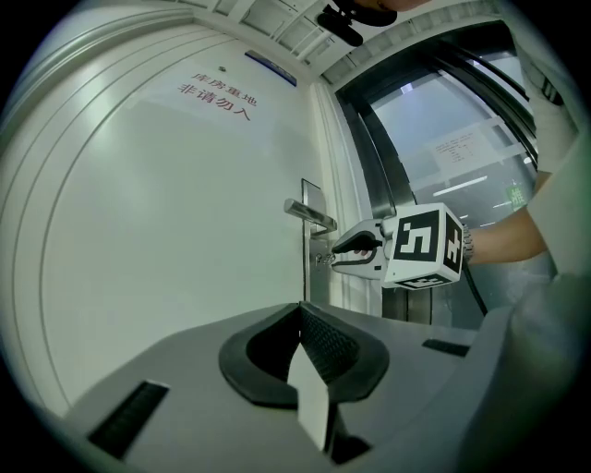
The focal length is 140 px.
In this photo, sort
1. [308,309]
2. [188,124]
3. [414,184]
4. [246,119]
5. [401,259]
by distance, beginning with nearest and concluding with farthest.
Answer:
1. [308,309]
2. [401,259]
3. [188,124]
4. [246,119]
5. [414,184]

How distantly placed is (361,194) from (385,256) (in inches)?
15.51

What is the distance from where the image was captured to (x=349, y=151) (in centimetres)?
54.4

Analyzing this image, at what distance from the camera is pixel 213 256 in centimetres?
17.7

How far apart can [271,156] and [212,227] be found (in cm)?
20.5

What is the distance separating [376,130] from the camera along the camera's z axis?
0.69m

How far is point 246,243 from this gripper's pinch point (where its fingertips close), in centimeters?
13.9

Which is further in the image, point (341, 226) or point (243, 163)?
point (341, 226)

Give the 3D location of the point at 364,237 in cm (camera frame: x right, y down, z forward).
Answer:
(11.8, 0.5, 22.4)

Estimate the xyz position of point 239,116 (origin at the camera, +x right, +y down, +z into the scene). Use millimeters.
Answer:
(-125, -267, 246)

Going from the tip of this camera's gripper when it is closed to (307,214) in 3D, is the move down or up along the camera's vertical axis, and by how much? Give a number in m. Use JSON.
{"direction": "up", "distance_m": 0.086}

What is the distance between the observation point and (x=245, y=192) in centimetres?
22.8

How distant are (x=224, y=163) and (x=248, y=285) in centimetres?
20.6

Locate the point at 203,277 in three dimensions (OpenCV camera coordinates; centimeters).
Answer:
(-12.2, 5.6, 16.2)

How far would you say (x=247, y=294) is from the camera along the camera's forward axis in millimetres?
196

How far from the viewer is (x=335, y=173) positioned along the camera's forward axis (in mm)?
391

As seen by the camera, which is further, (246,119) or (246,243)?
(246,119)

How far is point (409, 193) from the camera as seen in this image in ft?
1.76

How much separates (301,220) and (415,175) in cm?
66.1

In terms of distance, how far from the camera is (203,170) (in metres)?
0.19

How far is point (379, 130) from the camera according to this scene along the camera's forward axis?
0.67m

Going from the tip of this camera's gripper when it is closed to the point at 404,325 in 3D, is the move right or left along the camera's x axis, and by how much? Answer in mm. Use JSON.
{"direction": "right", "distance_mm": 54}

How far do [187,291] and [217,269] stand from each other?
0.05 m

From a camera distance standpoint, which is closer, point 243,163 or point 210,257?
point 210,257

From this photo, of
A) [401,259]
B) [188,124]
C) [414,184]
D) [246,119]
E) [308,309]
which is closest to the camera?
[308,309]

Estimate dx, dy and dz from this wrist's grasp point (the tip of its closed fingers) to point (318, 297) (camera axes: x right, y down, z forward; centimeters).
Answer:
(4.0, 7.8, 16.6)
